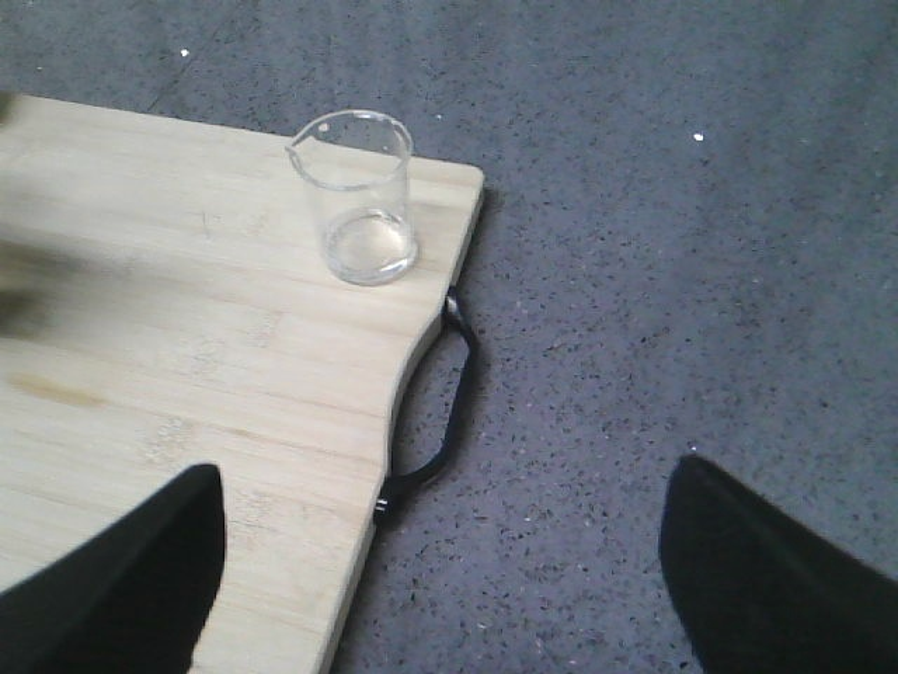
In the direction the fingers point, how far is the black loop handle ahead of the jaws? Round it. 5 inches
The black loop handle on the left side of the tool? yes
